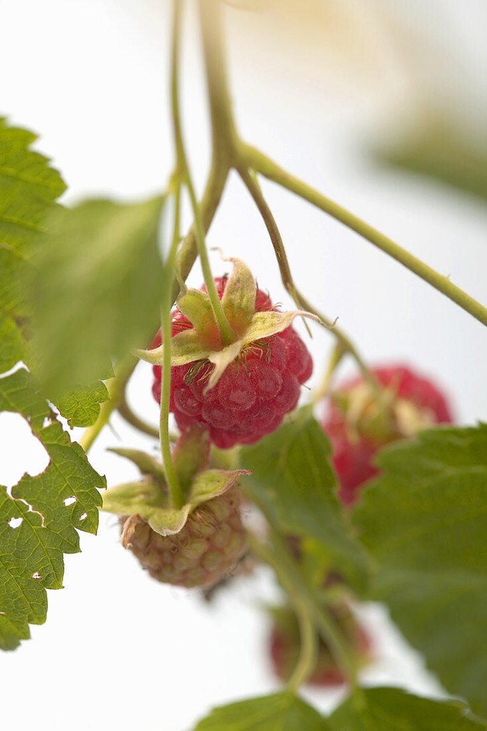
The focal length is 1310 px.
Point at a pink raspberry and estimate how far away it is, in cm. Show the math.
Location: (239, 384)
Endpoints: (171, 409), (311, 357)
Apparent size = √((311 − 171)² + (409 − 357)²) = 149 px
Physical size ≈ 1.8 cm
Depth = focal length × physical size / apparent size = 1310 × 1.8 / 149 = 15.8 cm
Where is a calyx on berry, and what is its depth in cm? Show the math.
Location: (209, 330)
Endpoints: (150, 363), (302, 310)
Apparent size = √((302 − 150)² + (363 − 310)²) = 161 px
Physical size ≈ 1.9 cm
Depth = focal length × physical size / apparent size = 1310 × 1.9 / 161 = 15.5 cm
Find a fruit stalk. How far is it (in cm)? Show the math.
Location: (165, 367)
Endpoints: (172, 503), (176, 181)
Apparent size = √((176 − 172)² + (503 − 181)²) = 322 px
Physical size ≈ 3.7 cm
Depth = focal length × physical size / apparent size = 1310 × 3.7 / 322 = 15.1 cm
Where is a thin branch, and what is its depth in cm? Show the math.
Location: (291, 283)
Endpoints: (238, 169), (378, 397)
Apparent size = √((378 − 238)² + (397 − 169)²) = 268 px
Physical size ≈ 3.2 cm
Depth = focal length × physical size / apparent size = 1310 × 3.2 / 268 = 15.6 cm
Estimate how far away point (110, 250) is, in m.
0.12
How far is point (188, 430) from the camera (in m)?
0.17
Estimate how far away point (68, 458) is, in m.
0.16
